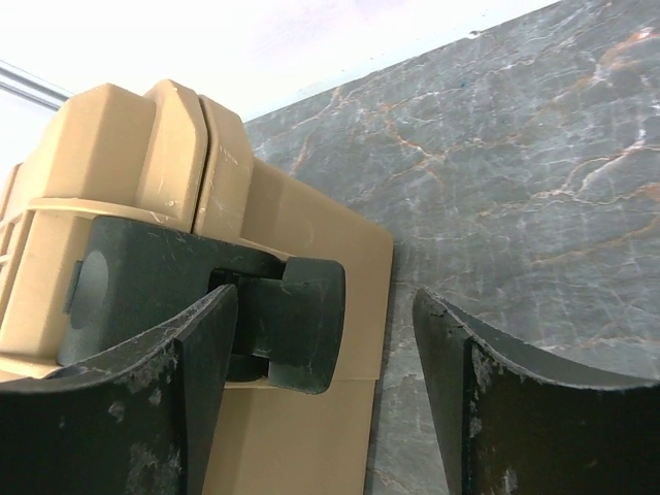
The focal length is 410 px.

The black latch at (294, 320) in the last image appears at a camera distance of 0.145 meters.
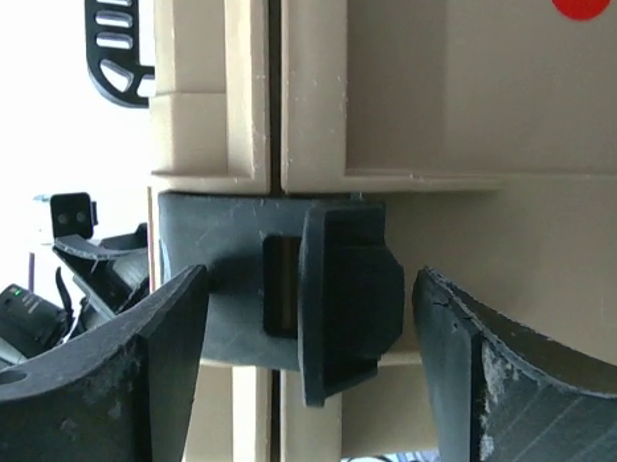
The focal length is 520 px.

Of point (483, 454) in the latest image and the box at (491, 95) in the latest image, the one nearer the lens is point (483, 454) in the latest image.
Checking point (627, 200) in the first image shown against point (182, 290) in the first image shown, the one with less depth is point (182, 290) in the first image shown.
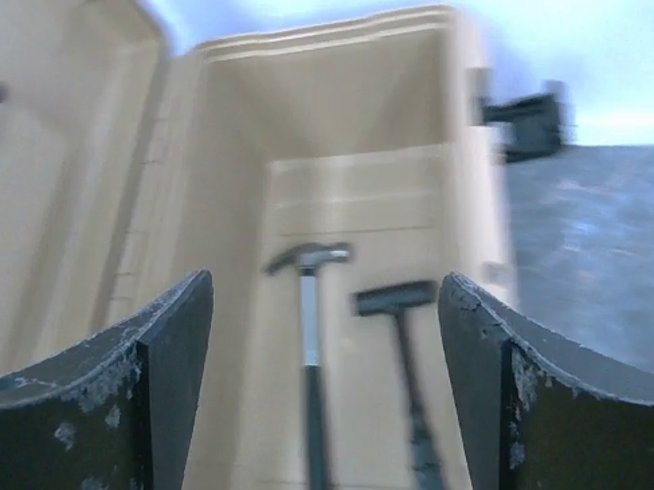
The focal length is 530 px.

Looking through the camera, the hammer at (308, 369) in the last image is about 0.471 meters away.
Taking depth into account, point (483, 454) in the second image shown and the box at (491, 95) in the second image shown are 0.130 meters apart.
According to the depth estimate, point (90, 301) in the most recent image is 0.327 meters from the camera.
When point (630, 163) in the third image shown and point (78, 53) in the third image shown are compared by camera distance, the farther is point (630, 163) in the third image shown.
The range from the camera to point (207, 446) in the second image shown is 0.189 meters.
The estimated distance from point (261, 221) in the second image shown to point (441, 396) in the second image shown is 0.064 meters.
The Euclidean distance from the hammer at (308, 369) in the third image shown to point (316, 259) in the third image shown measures 0.104 meters.
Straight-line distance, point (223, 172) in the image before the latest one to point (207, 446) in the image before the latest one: 0.099 meters.
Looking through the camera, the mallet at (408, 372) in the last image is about 0.447 meters away.
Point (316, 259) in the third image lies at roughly 0.511 meters from the camera.
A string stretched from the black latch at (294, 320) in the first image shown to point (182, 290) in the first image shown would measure 0.040 meters.
